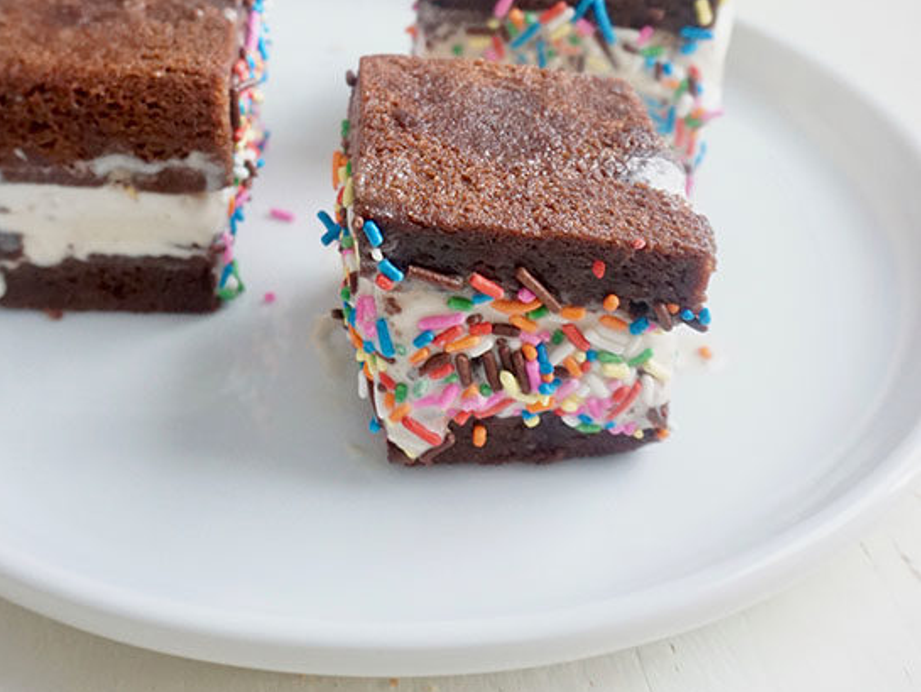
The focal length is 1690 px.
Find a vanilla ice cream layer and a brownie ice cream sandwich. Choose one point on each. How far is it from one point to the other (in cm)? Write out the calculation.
Vanilla ice cream layer: pixel (565, 352), depth ≈ 35.5 cm
Brownie ice cream sandwich: pixel (512, 259), depth ≈ 34.7 cm
Offset in the image plane ≈ 2.3 cm
Depth offset = 35.5 - 34.7 = 0.8 cm
Distance = √(offset in the image plane² + depth offset²) = √(2.3² + 0.8²) = 2.4 cm
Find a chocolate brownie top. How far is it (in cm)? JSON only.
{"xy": [524, 181], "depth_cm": 35.8}
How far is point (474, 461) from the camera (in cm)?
36.3
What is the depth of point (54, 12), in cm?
41.6
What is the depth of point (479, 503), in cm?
35.2
